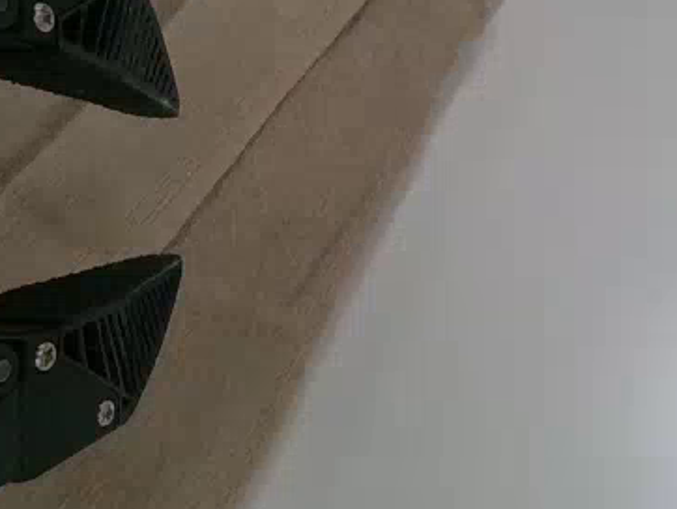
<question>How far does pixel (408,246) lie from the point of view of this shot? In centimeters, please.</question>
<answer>31.0 cm</answer>
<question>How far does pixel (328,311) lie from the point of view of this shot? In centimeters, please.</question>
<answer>28.3 cm</answer>
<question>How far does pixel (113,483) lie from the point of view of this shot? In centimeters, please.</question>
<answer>23.3 cm</answer>
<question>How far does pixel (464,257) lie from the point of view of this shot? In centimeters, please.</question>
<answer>31.5 cm</answer>
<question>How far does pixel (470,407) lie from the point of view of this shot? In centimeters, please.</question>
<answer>29.1 cm</answer>
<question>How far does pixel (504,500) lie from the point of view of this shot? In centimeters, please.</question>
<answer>28.1 cm</answer>
